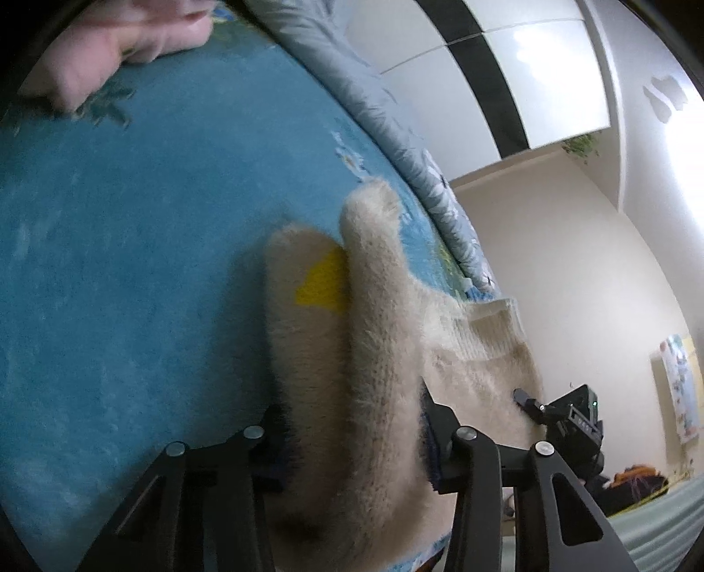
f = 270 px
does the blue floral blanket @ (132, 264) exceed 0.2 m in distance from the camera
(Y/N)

N

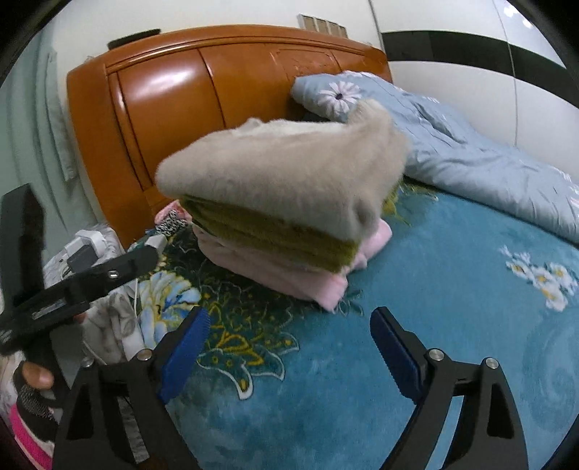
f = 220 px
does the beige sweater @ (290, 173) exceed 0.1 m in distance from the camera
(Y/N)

Y

